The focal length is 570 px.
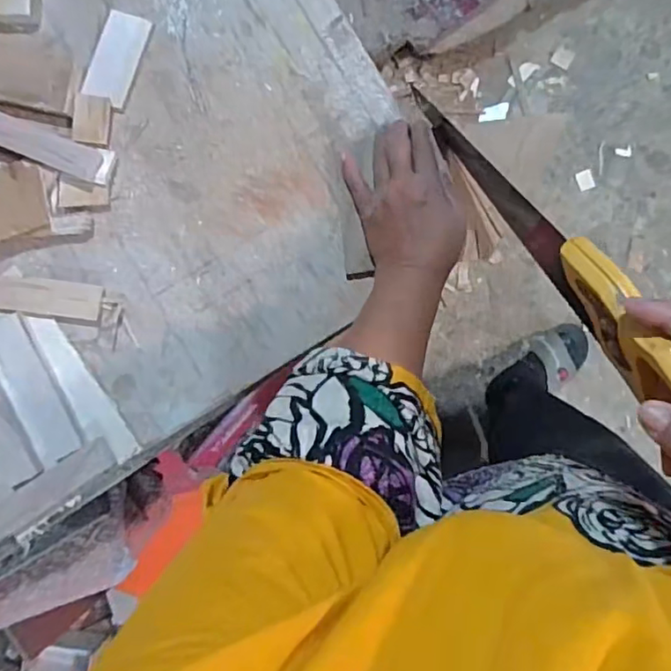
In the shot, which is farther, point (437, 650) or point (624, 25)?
point (624, 25)

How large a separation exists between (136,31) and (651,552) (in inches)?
23.18

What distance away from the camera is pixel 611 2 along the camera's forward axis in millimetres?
1078

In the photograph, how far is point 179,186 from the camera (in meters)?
0.539

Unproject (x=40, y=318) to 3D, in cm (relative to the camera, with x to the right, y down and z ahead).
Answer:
(-26.0, -1.9, 55.1)

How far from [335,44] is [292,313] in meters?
0.254

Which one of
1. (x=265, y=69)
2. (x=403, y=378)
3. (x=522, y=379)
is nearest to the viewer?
(x=403, y=378)

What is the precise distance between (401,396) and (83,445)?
320 mm

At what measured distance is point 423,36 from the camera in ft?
3.440

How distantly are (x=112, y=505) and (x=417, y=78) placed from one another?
952 millimetres

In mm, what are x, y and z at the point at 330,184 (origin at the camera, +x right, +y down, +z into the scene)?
(-1, -141, 520)

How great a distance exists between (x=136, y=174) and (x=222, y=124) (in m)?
0.091

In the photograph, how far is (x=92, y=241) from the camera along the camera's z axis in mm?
549

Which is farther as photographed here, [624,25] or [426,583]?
[624,25]

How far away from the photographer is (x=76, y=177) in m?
0.537

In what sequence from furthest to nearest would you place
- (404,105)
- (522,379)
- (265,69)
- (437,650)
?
1. (404,105)
2. (522,379)
3. (265,69)
4. (437,650)

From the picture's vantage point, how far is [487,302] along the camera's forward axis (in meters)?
1.183

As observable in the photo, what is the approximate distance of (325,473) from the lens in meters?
0.319

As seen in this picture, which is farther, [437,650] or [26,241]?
[26,241]

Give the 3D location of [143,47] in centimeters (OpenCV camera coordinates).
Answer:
(-17.5, -26.9, 53.6)

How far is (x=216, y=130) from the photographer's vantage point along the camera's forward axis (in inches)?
21.00

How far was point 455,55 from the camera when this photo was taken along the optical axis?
1102 millimetres

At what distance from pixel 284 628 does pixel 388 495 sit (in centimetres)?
12.9
